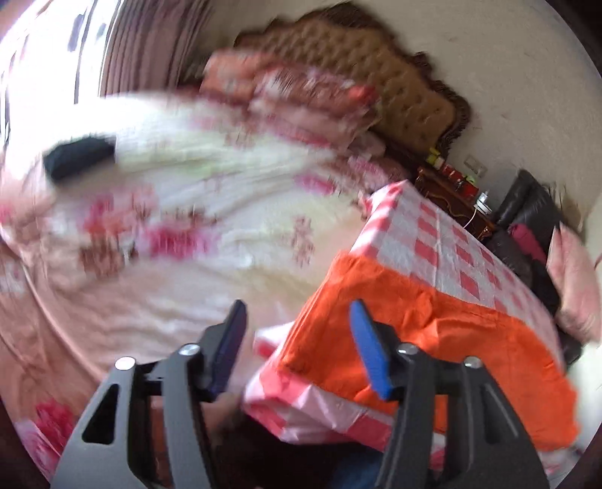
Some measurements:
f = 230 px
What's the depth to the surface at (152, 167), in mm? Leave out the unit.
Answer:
522
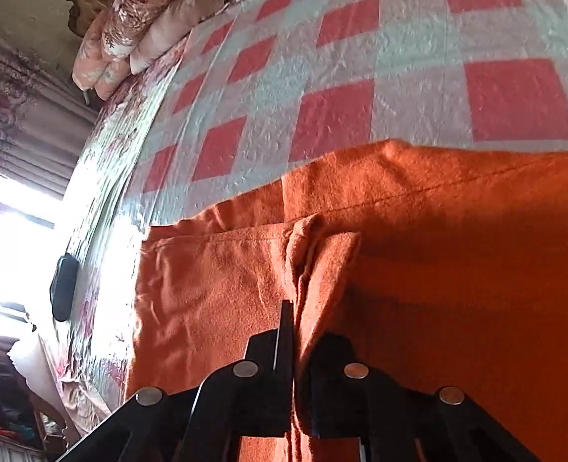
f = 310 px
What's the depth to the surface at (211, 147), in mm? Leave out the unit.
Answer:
266
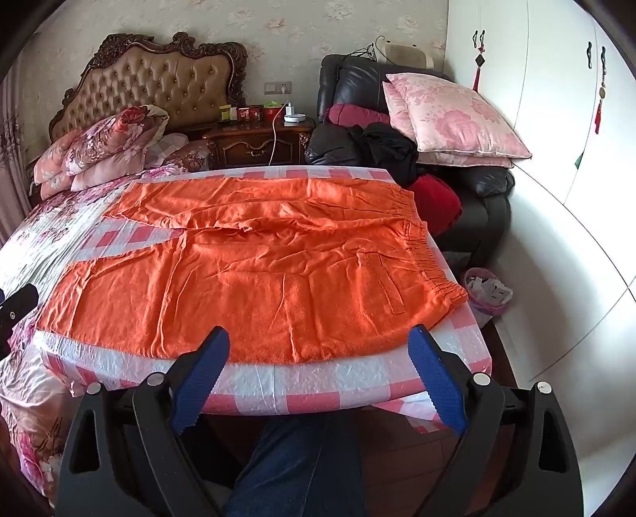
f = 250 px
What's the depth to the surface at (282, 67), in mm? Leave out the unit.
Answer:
1171
